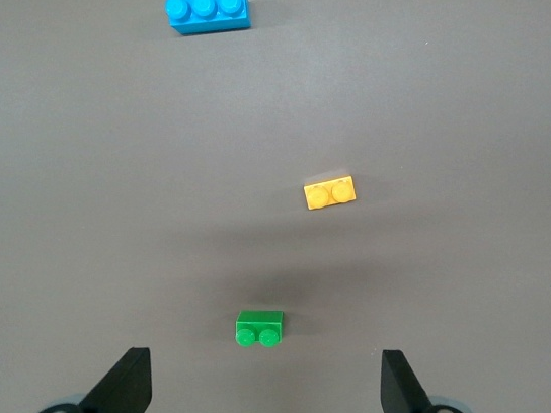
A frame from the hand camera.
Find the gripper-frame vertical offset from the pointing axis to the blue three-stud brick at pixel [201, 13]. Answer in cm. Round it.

up: 27

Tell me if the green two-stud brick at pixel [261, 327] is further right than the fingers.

No.

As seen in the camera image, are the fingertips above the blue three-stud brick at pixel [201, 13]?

No.

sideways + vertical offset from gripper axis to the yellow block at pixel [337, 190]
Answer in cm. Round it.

right: 7 / up: 6

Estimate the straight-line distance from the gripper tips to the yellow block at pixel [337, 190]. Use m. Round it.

0.35

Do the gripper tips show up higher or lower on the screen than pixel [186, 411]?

Higher.

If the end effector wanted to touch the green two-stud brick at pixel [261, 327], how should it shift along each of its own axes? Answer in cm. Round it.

left: 3 / down: 13 / forward: 36

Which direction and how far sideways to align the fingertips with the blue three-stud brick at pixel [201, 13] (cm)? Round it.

left: 10

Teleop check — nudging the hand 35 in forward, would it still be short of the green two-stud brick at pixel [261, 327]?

No.

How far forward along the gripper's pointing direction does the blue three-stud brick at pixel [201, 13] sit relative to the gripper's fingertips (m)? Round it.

0.32

